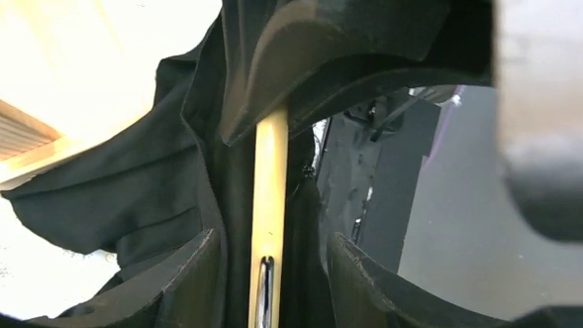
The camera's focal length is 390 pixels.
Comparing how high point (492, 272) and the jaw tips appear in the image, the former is lower.
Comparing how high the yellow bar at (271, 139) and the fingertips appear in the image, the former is higher.
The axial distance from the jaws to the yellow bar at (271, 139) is 0.9 in.
